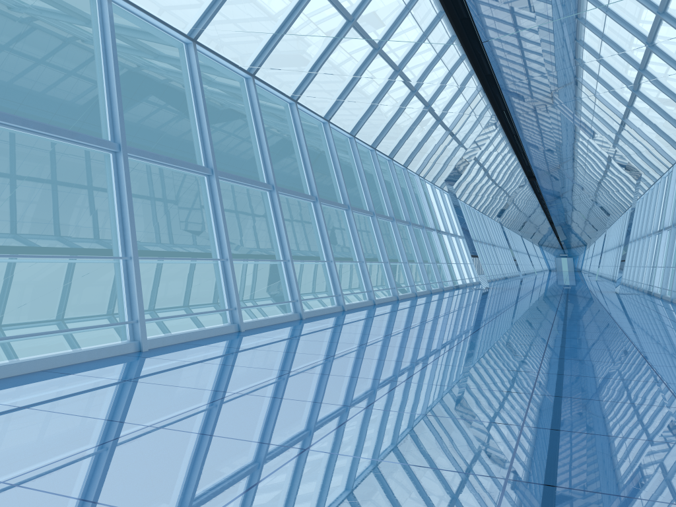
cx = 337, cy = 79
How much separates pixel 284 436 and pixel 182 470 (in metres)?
0.70

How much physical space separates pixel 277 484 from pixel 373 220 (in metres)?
13.4

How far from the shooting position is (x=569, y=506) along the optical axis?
7.49 feet

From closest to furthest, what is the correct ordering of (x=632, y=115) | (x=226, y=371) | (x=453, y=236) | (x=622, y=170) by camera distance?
1. (x=226, y=371)
2. (x=632, y=115)
3. (x=622, y=170)
4. (x=453, y=236)

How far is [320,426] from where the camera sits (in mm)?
3333

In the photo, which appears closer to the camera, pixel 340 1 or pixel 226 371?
pixel 226 371

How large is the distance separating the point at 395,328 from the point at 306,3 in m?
5.06

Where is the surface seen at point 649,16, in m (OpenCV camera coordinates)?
(3.94, -0.80, 7.07)

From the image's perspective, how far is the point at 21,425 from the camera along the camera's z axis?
3246 mm

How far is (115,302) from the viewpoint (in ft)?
142

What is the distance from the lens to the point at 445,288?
20.4m

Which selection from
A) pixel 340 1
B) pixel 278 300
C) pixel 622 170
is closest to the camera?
pixel 340 1

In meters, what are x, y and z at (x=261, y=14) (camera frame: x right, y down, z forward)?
(-1.01, -0.87, 7.43)

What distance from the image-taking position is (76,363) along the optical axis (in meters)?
5.16

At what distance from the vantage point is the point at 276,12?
7240 millimetres

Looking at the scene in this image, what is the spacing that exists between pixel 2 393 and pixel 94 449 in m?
1.65

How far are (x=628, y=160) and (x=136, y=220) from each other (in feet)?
126

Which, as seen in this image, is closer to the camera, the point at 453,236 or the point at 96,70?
the point at 453,236

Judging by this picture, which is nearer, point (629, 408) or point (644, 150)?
point (629, 408)

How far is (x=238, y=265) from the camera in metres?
36.6

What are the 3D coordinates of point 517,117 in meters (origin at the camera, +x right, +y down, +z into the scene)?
(3.38, 0.71, 10.55)

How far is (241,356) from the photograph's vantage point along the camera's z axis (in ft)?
18.7

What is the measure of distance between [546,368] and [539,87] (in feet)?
15.5
